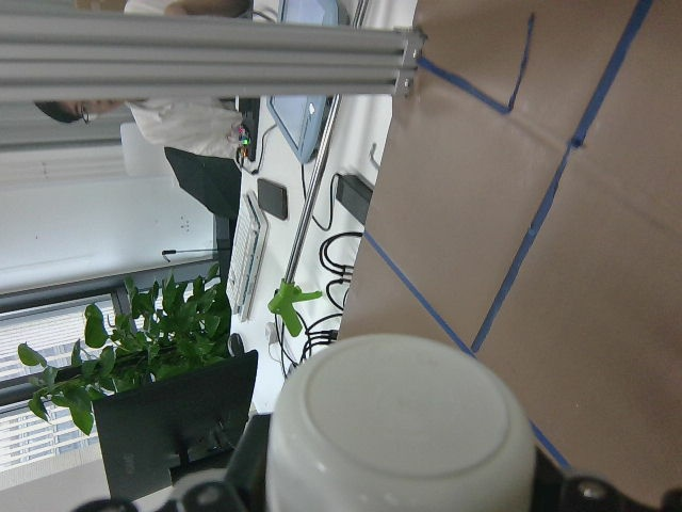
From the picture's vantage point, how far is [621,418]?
40.1cm

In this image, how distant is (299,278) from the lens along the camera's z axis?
107.4 cm

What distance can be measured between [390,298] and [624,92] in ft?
1.261

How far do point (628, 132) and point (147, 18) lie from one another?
378 millimetres

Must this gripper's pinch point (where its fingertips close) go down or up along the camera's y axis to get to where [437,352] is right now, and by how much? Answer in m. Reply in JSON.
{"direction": "up", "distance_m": 0.033}

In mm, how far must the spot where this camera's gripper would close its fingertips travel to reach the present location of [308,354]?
880

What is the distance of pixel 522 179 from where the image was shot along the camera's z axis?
0.449 m

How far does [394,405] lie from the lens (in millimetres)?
109

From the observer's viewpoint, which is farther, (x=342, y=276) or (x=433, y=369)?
(x=342, y=276)

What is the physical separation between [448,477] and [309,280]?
3.089ft

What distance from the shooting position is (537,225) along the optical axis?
1.455ft

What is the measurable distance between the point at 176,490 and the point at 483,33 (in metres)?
0.465

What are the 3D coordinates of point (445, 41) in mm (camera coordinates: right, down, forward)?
(103, -217, 499)

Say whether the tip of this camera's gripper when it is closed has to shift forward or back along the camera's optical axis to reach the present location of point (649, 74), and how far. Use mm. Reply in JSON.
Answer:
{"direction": "forward", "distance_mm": 180}

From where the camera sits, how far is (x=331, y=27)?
1.552 ft

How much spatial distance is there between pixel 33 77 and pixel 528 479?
0.422 meters

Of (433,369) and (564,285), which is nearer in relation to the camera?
(433,369)

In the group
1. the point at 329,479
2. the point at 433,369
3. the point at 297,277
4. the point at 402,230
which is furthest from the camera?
the point at 297,277

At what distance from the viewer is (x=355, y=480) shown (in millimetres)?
94

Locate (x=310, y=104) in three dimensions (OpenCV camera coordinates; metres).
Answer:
(-0.057, -0.264, 0.862)

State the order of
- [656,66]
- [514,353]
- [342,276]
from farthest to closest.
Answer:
[342,276]
[514,353]
[656,66]

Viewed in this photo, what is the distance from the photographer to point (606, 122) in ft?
1.221

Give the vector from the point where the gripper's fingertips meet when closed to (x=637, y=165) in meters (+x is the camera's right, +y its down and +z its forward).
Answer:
(0.201, -0.123, 0.197)

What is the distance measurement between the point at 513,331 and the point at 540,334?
0.107 feet

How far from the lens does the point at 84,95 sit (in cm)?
39.6

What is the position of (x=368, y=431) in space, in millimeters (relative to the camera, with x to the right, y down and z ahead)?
(5, 36, 103)

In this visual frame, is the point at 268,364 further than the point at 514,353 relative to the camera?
Yes
